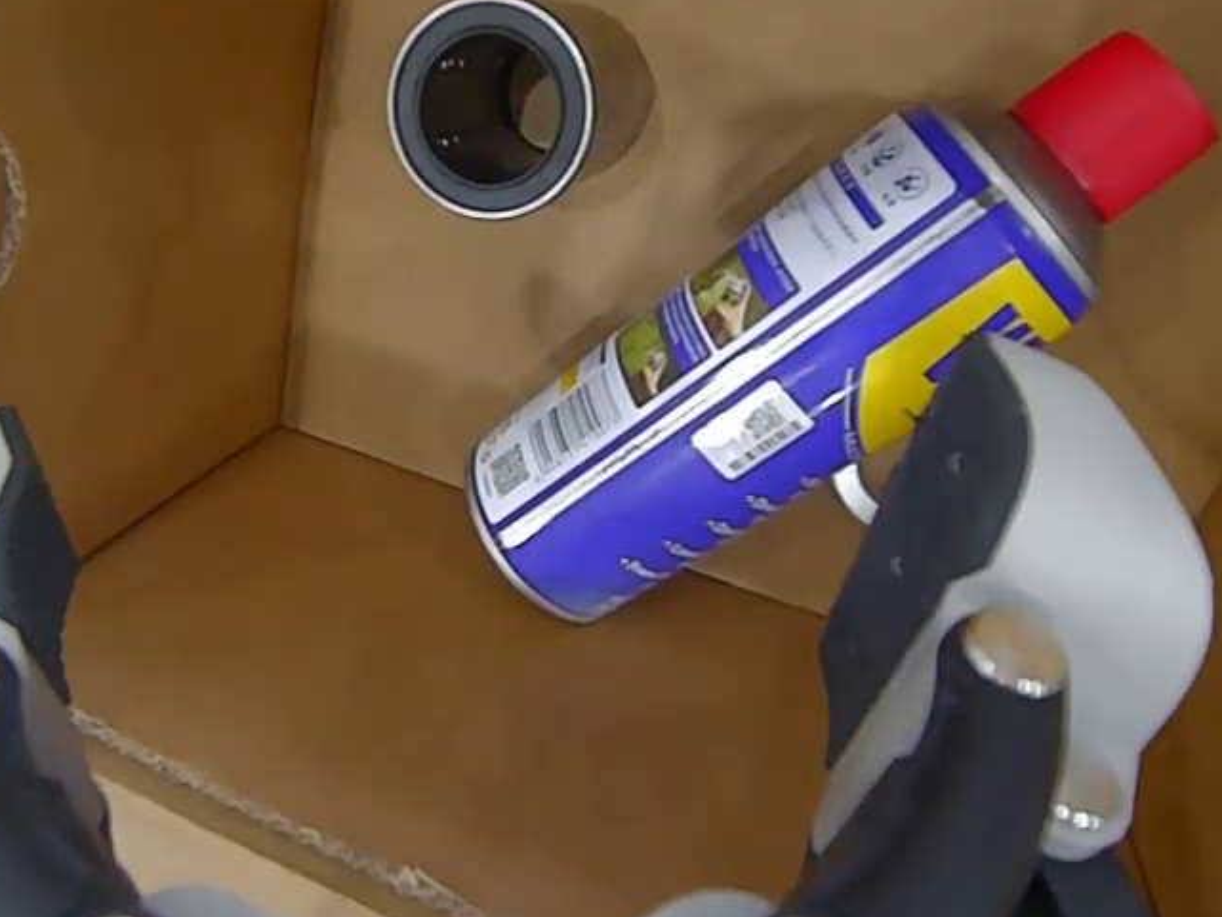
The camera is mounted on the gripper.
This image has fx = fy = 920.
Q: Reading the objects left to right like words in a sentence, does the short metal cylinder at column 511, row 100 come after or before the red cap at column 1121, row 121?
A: before
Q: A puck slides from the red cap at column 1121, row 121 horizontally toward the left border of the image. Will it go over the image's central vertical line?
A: yes
